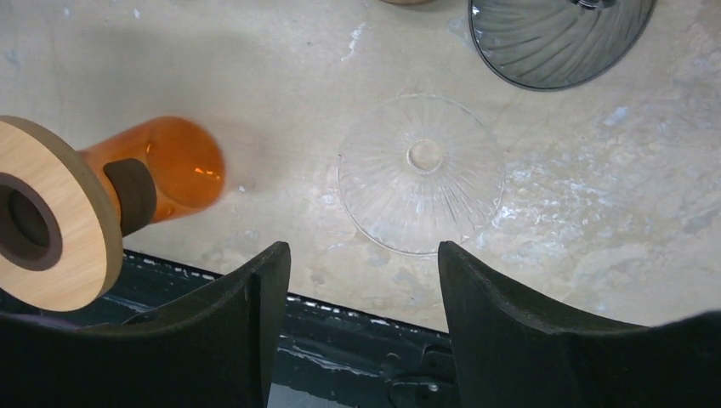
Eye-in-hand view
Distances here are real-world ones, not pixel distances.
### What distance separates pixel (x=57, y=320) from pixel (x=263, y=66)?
0.416 meters

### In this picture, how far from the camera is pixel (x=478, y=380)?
0.096 meters

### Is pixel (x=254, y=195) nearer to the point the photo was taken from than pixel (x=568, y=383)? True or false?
false

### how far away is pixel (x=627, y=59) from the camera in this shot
0.235 meters

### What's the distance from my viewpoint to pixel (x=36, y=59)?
0.340 meters

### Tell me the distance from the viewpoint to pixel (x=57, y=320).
0.446 meters

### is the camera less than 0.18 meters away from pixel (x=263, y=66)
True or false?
false

